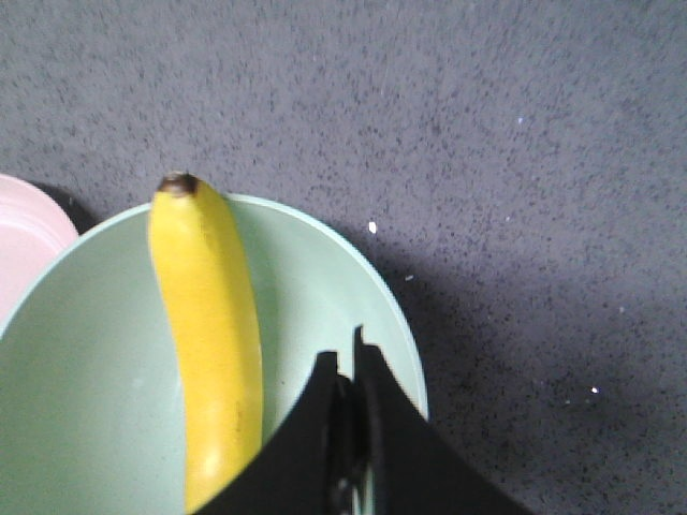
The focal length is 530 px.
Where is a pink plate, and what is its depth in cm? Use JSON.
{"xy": [37, 230], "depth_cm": 35.4}
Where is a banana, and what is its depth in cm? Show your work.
Position in the image: (194, 241)
Edges: (175, 343), (258, 332)
Apparent span = √((258 - 175)² + (343 - 332)²) = 84 px
Physical span ≈ 3.8 cm
Distance from the camera = focal length · physical span / apparent span = 530 · 3.8 / 84 = 24.0 cm
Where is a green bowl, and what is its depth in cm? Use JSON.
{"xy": [91, 410], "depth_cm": 28.1}
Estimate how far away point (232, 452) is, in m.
0.254
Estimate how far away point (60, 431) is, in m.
0.267
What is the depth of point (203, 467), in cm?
25.0
